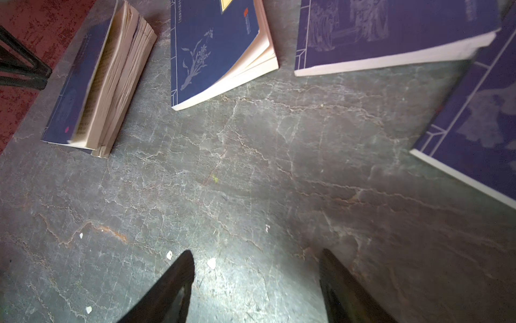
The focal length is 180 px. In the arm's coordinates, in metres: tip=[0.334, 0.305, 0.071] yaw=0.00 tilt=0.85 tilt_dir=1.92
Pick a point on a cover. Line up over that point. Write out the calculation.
Cover: at (466, 143)
Going straight down, the gripper lands at: (281, 249)
Offset right in the picture ≈ 0.126 m
Offset up in the picture ≈ 0.065 m
Picture right, in the arm's axes = (cos(yaw), sin(yaw)) = (cos(0.00), sin(0.00)) = (1.000, 0.000)
Picture up, in the arm's axes = (-sin(yaw), cos(yaw)) = (0.000, 1.000)
Move = offset right × picture right + offset up × picture up = 0.126 × (1.000, 0.000) + 0.065 × (0.000, 1.000) = (0.126, 0.065) m
Target = tip + move = (0.334, 0.305) + (0.126, 0.065) = (0.460, 0.370) m
Length of the move = √(0.126² + 0.065²) = 0.142 m
Already lined up (within 0.02 m)? 0.142 ≥ 0.02, so no
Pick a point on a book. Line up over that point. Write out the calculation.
Book: at (223, 53)
Going straight down, the gripper lands at: (281, 249)
Offset right in the picture ≈ -0.047 m
Offset up in the picture ≈ 0.175 m
Picture right, in the arm's axes = (cos(yaw), sin(yaw)) = (cos(0.00), sin(0.00)) = (1.000, 0.000)
Picture up, in the arm's axes = (-sin(yaw), cos(yaw)) = (0.000, 1.000)
Move = offset right × picture right + offset up × picture up = -0.047 × (1.000, 0.000) + 0.175 × (0.000, 1.000) = (-0.047, 0.175) m
Target = tip + move = (0.334, 0.305) + (-0.047, 0.175) = (0.287, 0.480) m
Length of the move = √((-0.047)² + 0.175²) = 0.181 m
Already lined up (within 0.02 m)? 0.181 ≥ 0.02, so no
